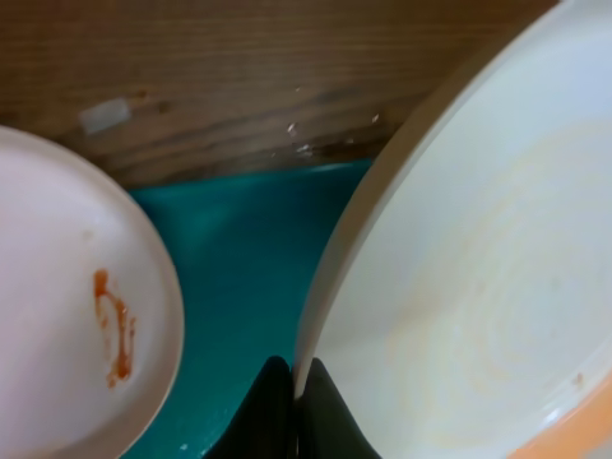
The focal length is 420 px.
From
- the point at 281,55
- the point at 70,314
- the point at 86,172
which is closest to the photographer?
the point at 86,172

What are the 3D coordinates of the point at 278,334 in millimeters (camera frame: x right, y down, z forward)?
(-16, 61, 241)

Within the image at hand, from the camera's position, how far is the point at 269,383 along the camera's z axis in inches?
3.07

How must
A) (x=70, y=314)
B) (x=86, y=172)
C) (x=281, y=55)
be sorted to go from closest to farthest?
(x=86, y=172), (x=70, y=314), (x=281, y=55)

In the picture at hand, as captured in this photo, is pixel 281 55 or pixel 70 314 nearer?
pixel 70 314

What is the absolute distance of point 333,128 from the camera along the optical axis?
246 millimetres

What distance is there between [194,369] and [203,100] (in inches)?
5.96

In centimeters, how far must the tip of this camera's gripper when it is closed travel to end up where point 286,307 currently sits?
14.7

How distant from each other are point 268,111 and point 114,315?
13.9 cm

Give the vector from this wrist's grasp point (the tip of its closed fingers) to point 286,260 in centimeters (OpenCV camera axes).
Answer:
(-0.8, -1.6, 14.5)

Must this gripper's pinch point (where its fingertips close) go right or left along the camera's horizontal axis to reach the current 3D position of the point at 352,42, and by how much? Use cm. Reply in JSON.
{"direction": "right", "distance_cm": 3.1}

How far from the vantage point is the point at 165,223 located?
223mm

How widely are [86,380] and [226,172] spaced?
0.135 m

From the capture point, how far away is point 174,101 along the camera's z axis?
22.5cm

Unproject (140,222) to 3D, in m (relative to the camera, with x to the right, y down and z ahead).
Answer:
(-0.079, -0.003, 0.195)

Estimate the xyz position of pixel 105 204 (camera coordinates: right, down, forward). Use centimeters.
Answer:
(-9.3, -1.1, 18.8)

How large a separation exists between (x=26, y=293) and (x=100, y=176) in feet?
0.251

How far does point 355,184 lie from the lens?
24.6cm

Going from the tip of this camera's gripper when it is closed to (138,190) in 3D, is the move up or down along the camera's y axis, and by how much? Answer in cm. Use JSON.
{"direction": "up", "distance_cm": 5.4}

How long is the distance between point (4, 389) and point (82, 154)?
12.8cm

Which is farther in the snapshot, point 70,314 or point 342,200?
point 342,200

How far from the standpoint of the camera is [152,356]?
21.6 centimetres

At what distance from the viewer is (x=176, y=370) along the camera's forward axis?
20.8cm

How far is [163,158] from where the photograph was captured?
0.226 meters

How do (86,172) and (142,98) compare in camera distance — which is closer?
(86,172)

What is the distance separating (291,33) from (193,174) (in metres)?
0.098

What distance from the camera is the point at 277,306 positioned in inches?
9.45
